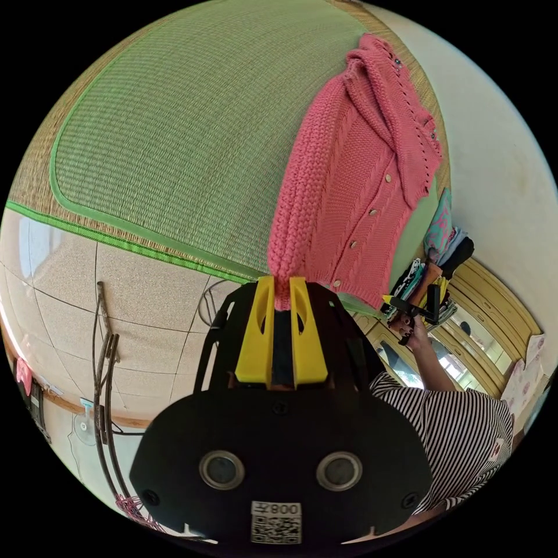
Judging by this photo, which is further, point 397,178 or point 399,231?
point 399,231

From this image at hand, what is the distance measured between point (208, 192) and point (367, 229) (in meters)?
0.327

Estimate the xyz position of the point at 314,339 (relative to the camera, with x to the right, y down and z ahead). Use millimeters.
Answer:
(17, 27, 78)

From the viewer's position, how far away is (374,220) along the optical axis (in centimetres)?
32.4

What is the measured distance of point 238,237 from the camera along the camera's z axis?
22.4cm

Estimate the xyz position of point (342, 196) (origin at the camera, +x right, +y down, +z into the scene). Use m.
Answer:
(0.108, -0.158, 0.253)

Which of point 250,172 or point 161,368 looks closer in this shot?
point 250,172

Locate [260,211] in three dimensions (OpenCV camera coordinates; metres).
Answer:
(-0.030, -0.106, 0.220)

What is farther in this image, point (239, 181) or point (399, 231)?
point (399, 231)

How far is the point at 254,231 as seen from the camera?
0.232 metres

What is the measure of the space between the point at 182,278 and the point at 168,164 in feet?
2.119

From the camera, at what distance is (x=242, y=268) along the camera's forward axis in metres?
0.246

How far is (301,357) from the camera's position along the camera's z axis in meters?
0.070

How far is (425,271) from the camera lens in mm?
629

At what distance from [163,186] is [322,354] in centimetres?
23.1

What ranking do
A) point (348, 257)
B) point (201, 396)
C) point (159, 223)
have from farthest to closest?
point (348, 257) → point (159, 223) → point (201, 396)

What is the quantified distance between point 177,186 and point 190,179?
0.019m

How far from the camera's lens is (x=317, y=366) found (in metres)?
0.066

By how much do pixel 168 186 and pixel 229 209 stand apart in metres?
0.085

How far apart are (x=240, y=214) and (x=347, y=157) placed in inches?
8.19

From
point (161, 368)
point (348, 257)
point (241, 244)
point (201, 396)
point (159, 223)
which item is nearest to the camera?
point (201, 396)

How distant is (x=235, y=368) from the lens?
65mm

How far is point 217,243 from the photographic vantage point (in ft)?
0.698
